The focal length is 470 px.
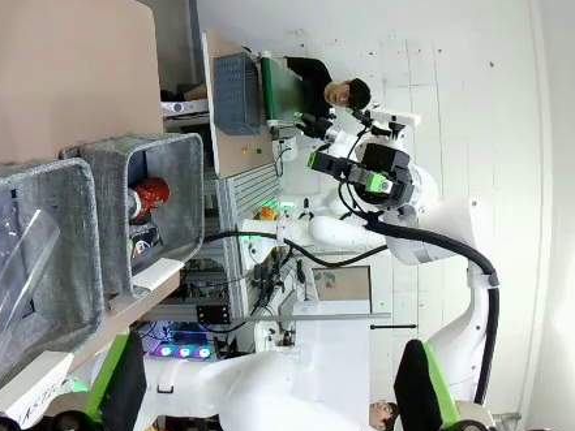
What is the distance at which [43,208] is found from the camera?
0.522 m

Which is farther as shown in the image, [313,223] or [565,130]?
[565,130]

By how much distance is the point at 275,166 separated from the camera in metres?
2.564

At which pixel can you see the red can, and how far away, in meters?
[151, 193], 0.763 meters

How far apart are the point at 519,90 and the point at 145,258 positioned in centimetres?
294.0

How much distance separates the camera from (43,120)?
0.572 meters

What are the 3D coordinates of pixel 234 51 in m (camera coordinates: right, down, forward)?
(-0.212, -0.685, 1.880)

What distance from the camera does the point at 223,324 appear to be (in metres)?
2.067

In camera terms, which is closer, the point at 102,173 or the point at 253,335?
the point at 102,173

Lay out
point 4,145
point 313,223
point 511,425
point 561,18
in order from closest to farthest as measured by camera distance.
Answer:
1. point 4,145
2. point 313,223
3. point 561,18
4. point 511,425

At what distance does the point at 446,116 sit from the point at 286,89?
4.774ft

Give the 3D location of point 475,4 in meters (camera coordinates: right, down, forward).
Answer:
(1.309, -1.441, 2.855)

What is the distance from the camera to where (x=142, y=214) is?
75.9 cm

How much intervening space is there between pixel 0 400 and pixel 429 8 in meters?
3.252

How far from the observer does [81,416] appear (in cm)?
9.3

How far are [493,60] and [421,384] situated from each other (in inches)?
129.66

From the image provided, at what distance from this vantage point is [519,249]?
3.080 m

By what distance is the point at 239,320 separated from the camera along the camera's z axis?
2.032m
